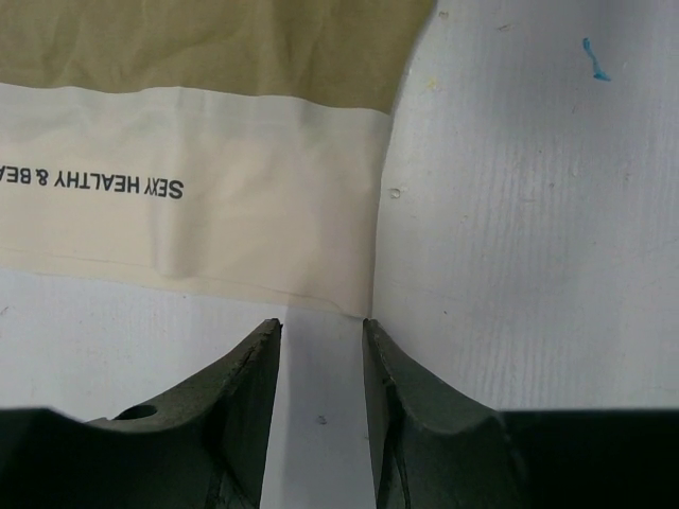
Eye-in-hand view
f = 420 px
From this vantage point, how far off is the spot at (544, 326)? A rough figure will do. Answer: 6 inches
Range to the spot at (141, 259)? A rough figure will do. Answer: 7 inches
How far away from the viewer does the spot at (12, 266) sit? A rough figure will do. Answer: 7 inches
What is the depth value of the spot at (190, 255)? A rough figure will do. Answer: 6 inches
